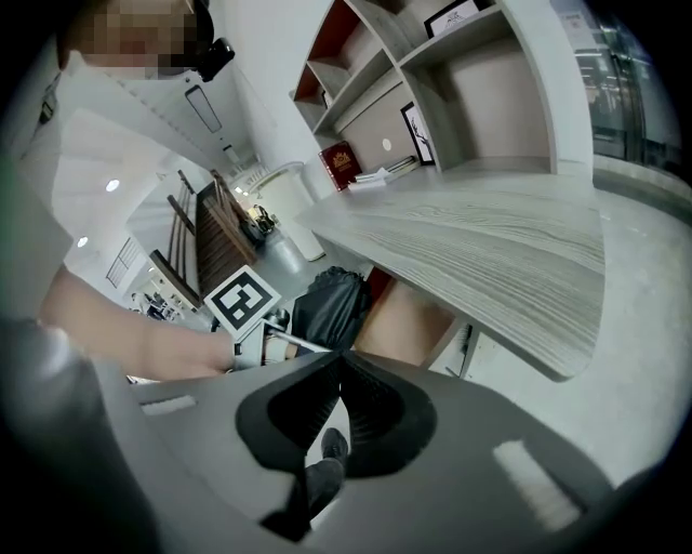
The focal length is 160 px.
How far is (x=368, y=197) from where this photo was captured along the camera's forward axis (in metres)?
0.440

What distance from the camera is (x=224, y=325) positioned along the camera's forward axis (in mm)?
137

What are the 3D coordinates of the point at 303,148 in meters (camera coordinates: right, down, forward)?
(-0.356, -1.100, 1.210)

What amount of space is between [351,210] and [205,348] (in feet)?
1.322

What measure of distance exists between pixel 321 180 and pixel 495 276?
5.113 feet

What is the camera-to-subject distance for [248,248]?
248.7 cm

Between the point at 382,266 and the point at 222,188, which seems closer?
the point at 382,266

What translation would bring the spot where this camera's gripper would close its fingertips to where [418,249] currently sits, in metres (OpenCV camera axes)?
(0.086, -0.078, 0.054)

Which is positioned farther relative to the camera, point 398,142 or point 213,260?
point 213,260

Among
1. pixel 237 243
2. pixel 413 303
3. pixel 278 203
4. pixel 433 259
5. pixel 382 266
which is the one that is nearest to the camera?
pixel 433 259

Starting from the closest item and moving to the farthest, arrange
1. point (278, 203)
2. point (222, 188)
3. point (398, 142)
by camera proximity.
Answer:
point (398, 142)
point (278, 203)
point (222, 188)

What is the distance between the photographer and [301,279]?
1289 millimetres

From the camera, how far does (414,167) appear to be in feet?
1.598

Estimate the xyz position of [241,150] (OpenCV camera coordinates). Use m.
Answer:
(-2.874, -3.453, 3.499)

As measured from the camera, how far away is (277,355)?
0.145 m

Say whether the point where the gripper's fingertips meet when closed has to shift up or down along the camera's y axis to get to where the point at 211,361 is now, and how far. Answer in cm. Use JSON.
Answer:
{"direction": "down", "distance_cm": 3.6}

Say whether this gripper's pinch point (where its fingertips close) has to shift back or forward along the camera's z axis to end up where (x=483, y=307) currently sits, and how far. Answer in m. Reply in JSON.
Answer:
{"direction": "back", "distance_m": 0.022}

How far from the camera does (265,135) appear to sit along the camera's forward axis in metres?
1.840

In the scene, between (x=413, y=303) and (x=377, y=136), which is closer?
(x=413, y=303)

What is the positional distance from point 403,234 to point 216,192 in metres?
4.210

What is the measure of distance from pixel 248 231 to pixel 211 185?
164.0 centimetres

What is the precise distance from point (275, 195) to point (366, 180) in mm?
831

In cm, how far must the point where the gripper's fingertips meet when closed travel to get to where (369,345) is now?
23.4

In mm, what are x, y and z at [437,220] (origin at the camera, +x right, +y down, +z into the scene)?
(119, -68, 185)

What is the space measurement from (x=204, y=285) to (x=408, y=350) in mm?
3729

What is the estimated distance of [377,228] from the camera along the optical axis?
0.246m

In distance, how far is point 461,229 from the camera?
0.150 metres
